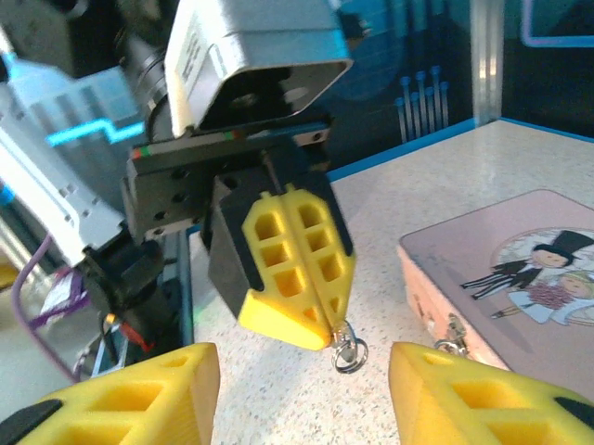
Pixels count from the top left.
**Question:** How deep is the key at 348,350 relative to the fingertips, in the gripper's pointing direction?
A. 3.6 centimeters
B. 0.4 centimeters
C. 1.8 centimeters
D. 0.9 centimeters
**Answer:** A. 3.6 centimeters

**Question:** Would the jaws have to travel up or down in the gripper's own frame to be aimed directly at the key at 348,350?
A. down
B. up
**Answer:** A. down

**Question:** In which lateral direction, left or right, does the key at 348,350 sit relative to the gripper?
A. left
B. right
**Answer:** B. right

